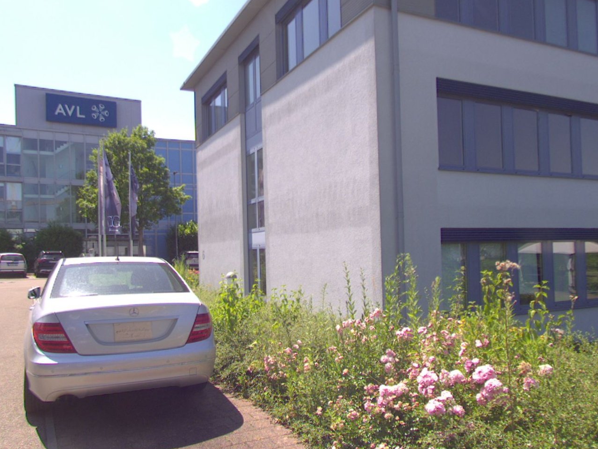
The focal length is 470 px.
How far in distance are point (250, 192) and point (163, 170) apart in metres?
20.1

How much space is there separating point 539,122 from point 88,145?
1424 inches

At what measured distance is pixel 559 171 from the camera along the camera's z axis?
12693mm

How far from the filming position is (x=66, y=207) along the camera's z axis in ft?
128

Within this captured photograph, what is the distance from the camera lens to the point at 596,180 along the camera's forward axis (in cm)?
1291

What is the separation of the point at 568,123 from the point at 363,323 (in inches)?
304

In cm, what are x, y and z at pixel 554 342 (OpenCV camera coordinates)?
(603, 275, 1170)

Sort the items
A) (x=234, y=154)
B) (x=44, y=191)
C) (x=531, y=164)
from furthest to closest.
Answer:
(x=44, y=191), (x=234, y=154), (x=531, y=164)

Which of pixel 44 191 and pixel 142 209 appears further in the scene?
pixel 44 191

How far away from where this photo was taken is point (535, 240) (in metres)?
11.7

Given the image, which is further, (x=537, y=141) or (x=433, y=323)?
(x=537, y=141)

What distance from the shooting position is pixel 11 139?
35.7m

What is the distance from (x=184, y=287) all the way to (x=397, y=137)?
6493mm

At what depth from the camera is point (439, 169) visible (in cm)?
1043

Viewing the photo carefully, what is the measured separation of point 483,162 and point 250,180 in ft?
25.9

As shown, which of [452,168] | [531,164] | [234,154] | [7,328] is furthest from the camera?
[234,154]

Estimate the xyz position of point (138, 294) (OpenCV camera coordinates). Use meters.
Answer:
(-1.48, 0.62, 4.18)

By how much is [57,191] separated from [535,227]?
38081mm

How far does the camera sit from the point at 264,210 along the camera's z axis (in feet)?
47.7

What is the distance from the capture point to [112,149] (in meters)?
31.8

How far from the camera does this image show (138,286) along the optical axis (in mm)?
4312

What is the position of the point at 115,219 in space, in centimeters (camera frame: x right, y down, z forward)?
(-809, -24, 2001)

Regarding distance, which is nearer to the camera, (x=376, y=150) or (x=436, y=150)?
(x=376, y=150)
